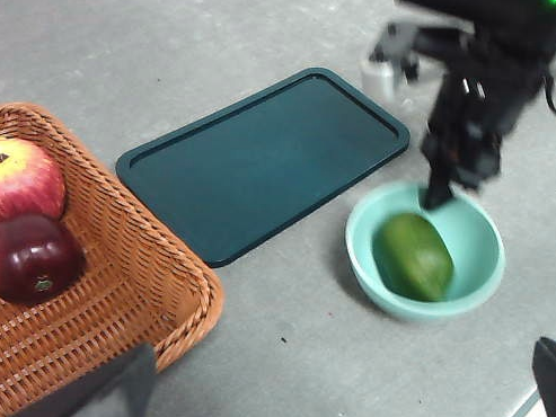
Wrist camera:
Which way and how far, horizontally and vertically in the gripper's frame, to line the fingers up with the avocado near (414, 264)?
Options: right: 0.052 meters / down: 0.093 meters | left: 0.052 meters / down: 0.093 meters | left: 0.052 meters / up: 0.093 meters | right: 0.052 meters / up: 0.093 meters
right: 0.052 meters / down: 0.093 meters
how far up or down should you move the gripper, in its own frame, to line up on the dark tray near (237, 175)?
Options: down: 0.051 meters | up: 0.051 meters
down: 0.051 meters
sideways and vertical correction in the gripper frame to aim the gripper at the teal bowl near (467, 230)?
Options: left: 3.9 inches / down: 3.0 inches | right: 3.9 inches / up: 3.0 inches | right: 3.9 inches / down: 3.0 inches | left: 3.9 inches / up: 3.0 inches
right: 3.9 inches / down: 3.0 inches
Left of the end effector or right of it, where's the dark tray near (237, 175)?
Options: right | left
left
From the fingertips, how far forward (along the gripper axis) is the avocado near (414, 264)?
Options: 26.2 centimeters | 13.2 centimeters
26.2 centimeters
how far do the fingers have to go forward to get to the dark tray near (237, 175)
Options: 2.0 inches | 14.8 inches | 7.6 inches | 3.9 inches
14.8 inches
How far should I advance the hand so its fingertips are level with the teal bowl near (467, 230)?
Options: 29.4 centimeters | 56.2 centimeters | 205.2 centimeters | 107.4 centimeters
29.4 centimeters
